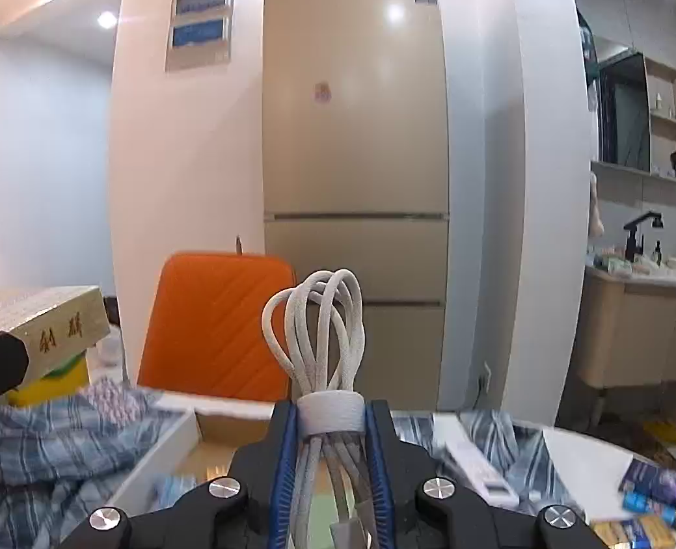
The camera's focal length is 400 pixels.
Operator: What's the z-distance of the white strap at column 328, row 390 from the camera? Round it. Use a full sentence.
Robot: The camera is separated from the white strap at column 328, row 390 by 12 centimetres.
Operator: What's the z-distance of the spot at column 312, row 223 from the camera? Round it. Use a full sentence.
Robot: The camera is separated from the spot at column 312, row 223 by 110 centimetres.
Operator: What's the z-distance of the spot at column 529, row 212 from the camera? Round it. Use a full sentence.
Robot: The camera is separated from the spot at column 529, row 212 by 111 centimetres.
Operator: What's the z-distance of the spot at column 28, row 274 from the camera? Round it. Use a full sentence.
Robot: The camera is separated from the spot at column 28, row 274 by 235 centimetres.
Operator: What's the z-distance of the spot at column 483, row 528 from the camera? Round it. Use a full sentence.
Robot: The camera is separated from the spot at column 483, row 528 by 6 centimetres.
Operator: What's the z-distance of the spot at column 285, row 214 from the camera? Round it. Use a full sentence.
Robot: The camera is separated from the spot at column 285, row 214 by 111 centimetres.
